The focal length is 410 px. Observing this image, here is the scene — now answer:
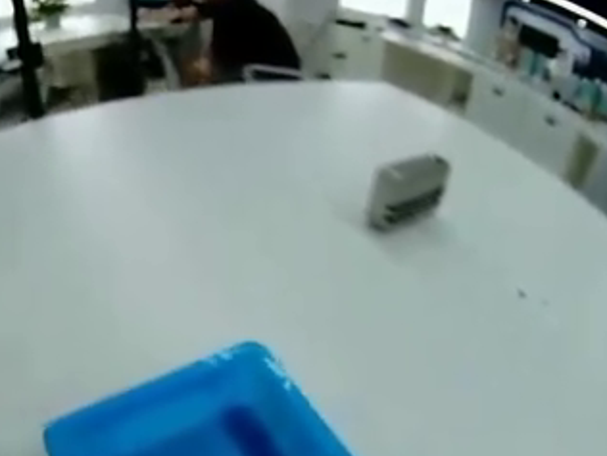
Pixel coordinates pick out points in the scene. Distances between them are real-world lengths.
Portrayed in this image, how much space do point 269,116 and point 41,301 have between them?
505mm

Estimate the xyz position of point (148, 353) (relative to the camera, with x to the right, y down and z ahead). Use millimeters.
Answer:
(-103, 83, 250)

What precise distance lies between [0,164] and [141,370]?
1.336 ft

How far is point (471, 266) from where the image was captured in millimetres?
420

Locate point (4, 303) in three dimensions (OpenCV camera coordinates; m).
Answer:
(-0.232, 0.052, 0.254)

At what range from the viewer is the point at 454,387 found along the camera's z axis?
280 millimetres

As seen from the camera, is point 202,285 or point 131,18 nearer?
point 202,285

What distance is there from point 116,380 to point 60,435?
8.7cm

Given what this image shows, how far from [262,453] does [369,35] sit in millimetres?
3095

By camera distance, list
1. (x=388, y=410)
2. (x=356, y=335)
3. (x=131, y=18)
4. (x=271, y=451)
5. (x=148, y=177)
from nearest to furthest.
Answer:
(x=271, y=451)
(x=388, y=410)
(x=356, y=335)
(x=148, y=177)
(x=131, y=18)

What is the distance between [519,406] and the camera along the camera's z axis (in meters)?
0.277

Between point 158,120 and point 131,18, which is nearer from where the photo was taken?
point 158,120

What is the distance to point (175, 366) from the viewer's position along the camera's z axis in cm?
24.6

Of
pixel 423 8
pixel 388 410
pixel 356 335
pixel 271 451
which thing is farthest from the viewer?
pixel 423 8

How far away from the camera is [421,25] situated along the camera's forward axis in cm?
457.1

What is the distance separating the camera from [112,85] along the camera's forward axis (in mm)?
2326

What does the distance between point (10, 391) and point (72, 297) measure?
3.73 inches

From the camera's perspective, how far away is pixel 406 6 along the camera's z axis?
463.5 centimetres

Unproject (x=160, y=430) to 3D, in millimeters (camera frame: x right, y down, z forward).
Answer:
(-75, 110, 193)

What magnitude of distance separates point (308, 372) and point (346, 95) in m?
0.764

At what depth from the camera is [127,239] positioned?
346 mm

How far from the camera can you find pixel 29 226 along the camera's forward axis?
1.111 feet

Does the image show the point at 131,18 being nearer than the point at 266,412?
No
